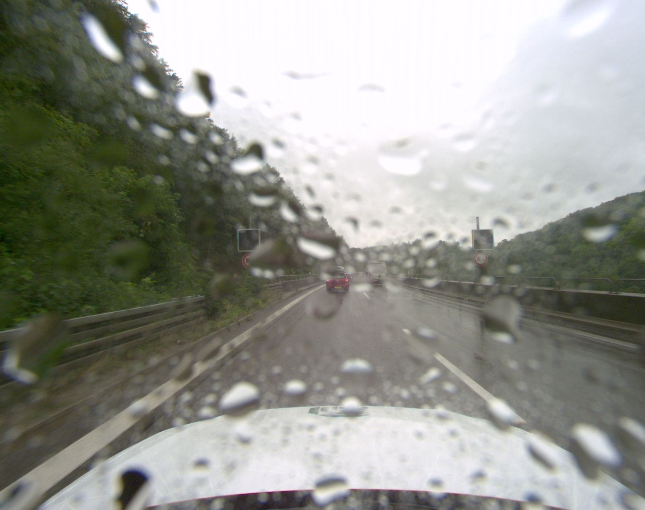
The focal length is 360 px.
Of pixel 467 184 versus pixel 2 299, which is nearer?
pixel 2 299

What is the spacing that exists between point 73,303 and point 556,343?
399 inches

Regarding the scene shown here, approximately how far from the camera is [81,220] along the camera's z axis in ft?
29.5

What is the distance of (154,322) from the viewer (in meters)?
7.81

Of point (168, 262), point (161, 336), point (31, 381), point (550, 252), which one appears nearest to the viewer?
point (31, 381)

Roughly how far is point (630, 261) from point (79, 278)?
68.9 ft

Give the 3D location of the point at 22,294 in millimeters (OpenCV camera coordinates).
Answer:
(-5290, 708, 6557)

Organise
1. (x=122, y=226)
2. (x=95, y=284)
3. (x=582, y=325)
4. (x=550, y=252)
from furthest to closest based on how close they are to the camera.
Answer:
(x=550, y=252)
(x=122, y=226)
(x=582, y=325)
(x=95, y=284)

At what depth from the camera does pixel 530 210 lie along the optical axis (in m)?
18.0

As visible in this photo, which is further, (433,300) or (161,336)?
(433,300)

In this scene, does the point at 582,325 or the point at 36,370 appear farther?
the point at 582,325

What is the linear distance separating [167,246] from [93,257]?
5059 millimetres

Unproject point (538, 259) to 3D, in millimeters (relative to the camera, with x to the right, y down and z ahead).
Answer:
(10814, 255, 17780)

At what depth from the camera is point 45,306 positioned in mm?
7499

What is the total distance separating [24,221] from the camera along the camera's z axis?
810cm

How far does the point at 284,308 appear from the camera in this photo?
15231mm

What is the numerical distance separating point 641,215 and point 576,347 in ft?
43.9

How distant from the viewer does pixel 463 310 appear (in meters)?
19.1

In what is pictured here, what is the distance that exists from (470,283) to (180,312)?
15580 millimetres

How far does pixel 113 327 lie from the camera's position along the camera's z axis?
5.87 meters

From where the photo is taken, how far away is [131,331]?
20.7ft

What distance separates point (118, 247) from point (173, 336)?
5.59 m

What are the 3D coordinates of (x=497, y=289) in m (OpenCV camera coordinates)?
(9.18, 1.81, 18.60)
